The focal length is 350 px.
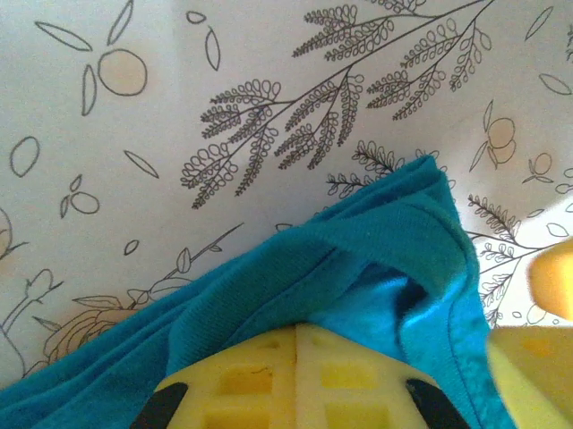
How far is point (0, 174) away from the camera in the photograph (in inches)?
2.70

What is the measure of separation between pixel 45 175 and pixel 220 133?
3.7cm

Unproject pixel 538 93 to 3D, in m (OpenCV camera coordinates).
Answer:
(0.072, -0.035, 0.099)

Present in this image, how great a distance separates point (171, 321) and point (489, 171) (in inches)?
3.80

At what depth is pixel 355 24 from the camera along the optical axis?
80mm

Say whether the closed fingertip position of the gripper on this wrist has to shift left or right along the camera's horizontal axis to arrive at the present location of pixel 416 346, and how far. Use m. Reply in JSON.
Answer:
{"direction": "right", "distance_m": 0.033}

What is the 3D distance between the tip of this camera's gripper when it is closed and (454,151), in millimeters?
68

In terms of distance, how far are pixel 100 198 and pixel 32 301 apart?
0.03m

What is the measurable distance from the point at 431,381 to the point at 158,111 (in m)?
0.08

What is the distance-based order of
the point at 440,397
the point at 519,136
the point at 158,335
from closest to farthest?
the point at 440,397
the point at 158,335
the point at 519,136

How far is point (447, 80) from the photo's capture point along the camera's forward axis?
0.297ft

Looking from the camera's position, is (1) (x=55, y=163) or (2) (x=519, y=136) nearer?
(1) (x=55, y=163)

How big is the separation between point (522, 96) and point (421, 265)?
0.06 m

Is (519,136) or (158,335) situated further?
(519,136)

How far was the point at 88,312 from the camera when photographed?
0.264 feet

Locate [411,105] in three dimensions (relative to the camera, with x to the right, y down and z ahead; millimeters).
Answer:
(31, -28, 89)

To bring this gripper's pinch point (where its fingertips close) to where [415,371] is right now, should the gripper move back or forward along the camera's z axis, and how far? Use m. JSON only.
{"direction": "back", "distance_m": 0.028}

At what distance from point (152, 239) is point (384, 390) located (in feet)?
0.19

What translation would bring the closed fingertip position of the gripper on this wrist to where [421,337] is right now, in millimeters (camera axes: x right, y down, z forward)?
(34, -1, 0)

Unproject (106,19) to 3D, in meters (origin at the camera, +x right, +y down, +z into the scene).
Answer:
(-0.036, -0.038, 0.067)

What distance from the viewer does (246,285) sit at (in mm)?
78

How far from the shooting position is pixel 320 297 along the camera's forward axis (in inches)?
3.25

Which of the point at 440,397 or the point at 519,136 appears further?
the point at 519,136

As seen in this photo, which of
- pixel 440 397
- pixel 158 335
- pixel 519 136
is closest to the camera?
pixel 440 397

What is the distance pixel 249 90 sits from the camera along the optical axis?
0.255 feet

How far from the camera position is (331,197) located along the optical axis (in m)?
0.09

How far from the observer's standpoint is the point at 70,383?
0.244ft
